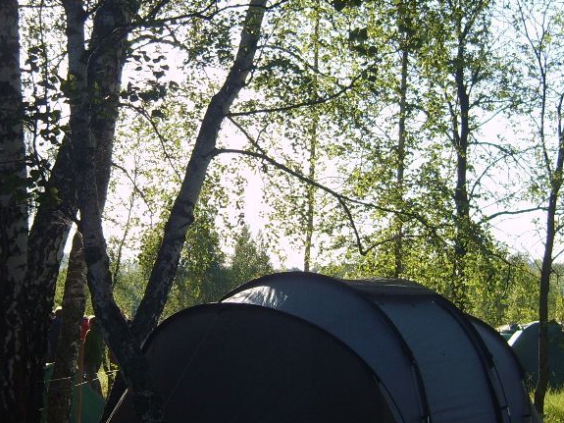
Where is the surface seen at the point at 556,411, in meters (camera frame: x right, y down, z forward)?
(5.19, 3.79, 18.89)

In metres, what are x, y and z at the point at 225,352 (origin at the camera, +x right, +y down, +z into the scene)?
(-0.52, 1.28, 8.87)

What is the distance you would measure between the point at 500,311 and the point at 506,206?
26206 mm

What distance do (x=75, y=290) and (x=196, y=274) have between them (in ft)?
33.6

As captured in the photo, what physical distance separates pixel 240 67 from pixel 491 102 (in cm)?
1128

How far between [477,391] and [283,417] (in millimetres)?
2503

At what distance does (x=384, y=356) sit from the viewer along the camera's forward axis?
9121mm

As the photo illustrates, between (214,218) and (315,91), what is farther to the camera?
(214,218)

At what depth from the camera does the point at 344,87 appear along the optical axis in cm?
875

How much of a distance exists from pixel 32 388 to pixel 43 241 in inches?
52.6

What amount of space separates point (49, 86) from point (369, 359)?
468cm

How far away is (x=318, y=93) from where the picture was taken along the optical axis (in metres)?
10.3

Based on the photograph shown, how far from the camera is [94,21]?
645 centimetres

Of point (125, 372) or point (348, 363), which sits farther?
point (348, 363)

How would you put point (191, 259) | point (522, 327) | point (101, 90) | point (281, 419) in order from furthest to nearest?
1. point (522, 327)
2. point (191, 259)
3. point (281, 419)
4. point (101, 90)

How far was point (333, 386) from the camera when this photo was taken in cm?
847

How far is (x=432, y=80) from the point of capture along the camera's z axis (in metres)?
11.5

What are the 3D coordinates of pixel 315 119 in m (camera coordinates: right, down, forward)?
(0.38, -1.05, 11.11)

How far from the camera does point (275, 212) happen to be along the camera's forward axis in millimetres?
13262

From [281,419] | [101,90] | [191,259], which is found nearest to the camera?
[101,90]

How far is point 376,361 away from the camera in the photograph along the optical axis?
8.97 meters

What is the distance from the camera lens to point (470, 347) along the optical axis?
10.3 meters

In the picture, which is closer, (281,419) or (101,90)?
(101,90)
